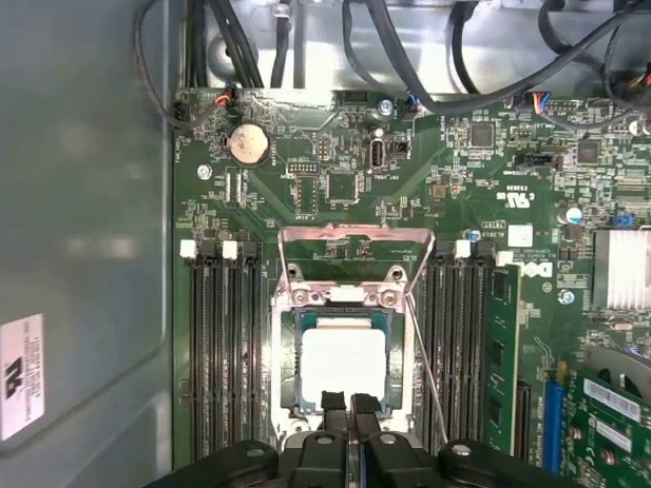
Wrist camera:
Q1. Estimate the camera's range to the cpu seen at column 345, row 356.
A1. 21.8 centimeters.

Q2. Give me the depth of the spot at column 37, row 77.
A2. 11.5 centimeters.

Q3. Where along the depth axis is the motherboard seen at column 307, row 182, counting from the camera?
A3. 22.3 centimeters.

Q4. Distance of the spot at column 175, row 38 from the lens?
A4. 22.3 centimeters.

